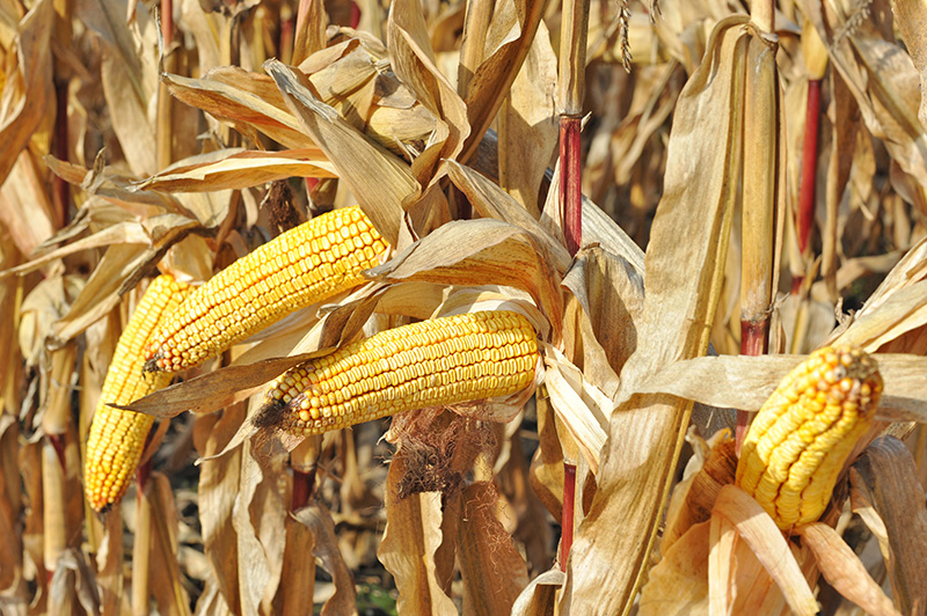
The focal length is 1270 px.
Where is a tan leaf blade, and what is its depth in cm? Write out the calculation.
Location: (213, 388)
Endpoints: (116, 407), (311, 356)
Size in pixels = sqrt((311 - 116)^2 + (407 - 356)^2) = 202 px
Actual size: about 11.8 cm
Distance from the camera = focal length * actual size / size in pixels = 1270 * 11.8 / 202 = 74.2 cm
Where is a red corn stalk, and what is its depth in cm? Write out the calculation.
Location: (567, 512)
Endpoints: (564, 571), (570, 462)
Size in pixels = sqrt((570 - 564)^2 + (571 - 462)^2) = 109 px
Actual size: about 7.0 cm
Distance from the camera = focal length * actual size / size in pixels = 1270 * 7.0 / 109 = 81.6 cm
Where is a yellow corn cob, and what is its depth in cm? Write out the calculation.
Location: (406, 373)
Endpoints: (260, 410), (535, 341)
Size in pixels = sqrt((535 - 260)^2 + (410 - 341)^2) = 284 px
Actual size: about 16.3 cm
Distance from the camera = focal length * actual size / size in pixels = 1270 * 16.3 / 284 = 72.9 cm
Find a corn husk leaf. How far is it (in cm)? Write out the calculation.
Location: (241, 171)
Endpoints: (139, 185), (327, 162)
Size in pixels = sqrt((327 - 139)^2 + (185 - 162)^2) = 189 px
Actual size: about 12.8 cm
Distance from the camera = focal length * actual size / size in pixels = 1270 * 12.8 / 189 = 86.0 cm
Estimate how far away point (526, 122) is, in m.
0.86
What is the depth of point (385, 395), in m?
0.72
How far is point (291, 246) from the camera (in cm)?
78.3
